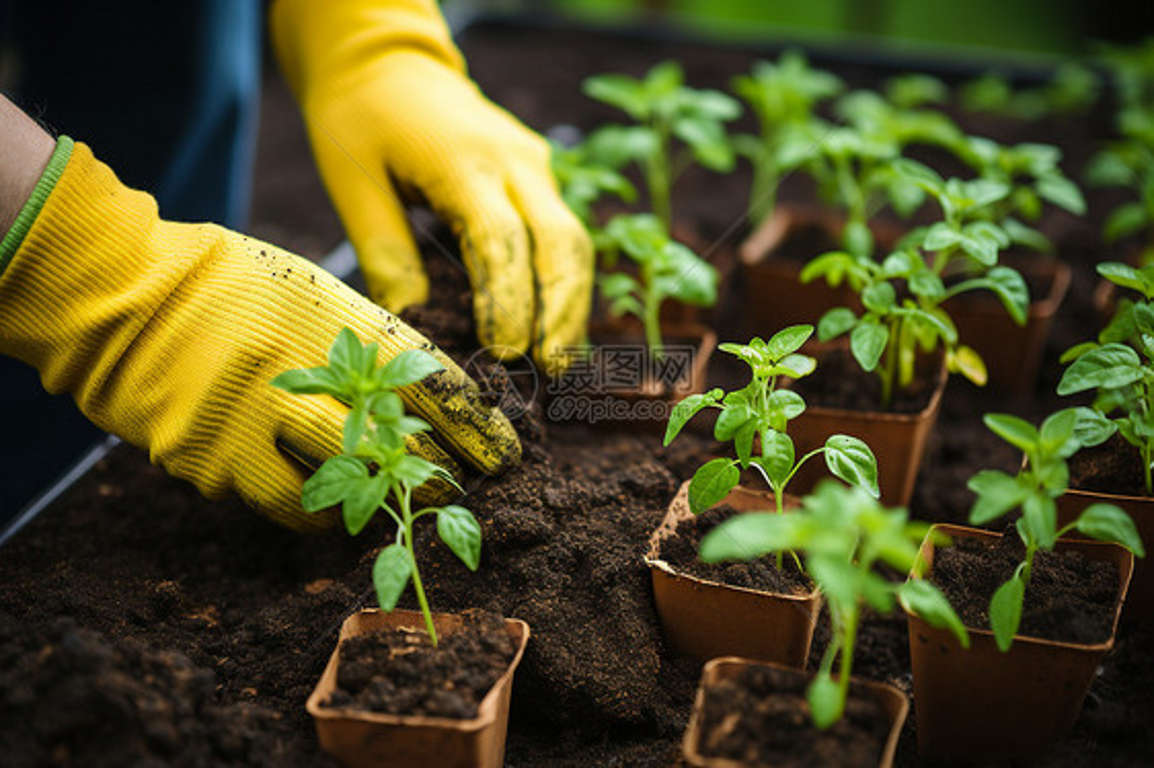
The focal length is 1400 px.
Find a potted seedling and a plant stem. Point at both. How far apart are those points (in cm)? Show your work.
Potted seedling: at (717, 479), depth: about 48.3 cm
Plant stem: at (415, 569), depth: about 44.7 cm
Offset across the image: about 10.3 cm
Depth offset = 48.3 - 44.7 = 3.6 cm
Straight-line distance = sqrt(offset across the image^2 + depth offset^2) = sqrt(10.3^2 + 3.6^2) = 10.9 cm
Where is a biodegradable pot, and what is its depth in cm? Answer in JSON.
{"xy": [725, 604], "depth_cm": 48.2}
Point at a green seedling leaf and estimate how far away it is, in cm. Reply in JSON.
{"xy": [1101, 370], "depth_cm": 48.1}
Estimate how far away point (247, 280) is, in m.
0.525
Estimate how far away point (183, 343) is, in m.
0.521
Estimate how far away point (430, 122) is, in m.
0.633
